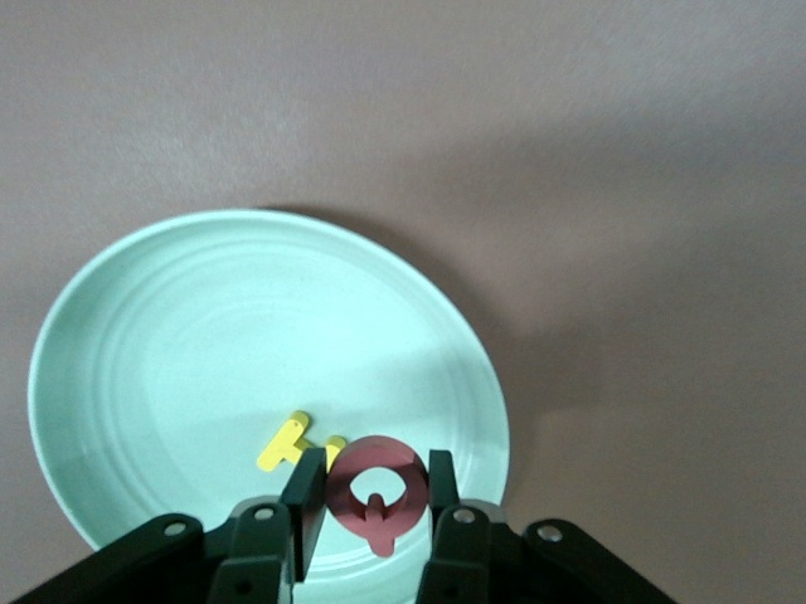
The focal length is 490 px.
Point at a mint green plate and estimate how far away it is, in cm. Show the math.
Position in the image: (217, 324)
Edges: (30, 393), (479, 342)
Apparent size = sqrt((479 - 30)^2 + (393 - 342)^2) = 452 px
Physical size: about 18.2 cm
Depth = focal length * physical size / apparent size = 490 * 18.2 / 452 = 19.7 cm
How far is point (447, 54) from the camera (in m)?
0.180
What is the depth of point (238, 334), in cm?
21.2
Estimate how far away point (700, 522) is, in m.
0.233
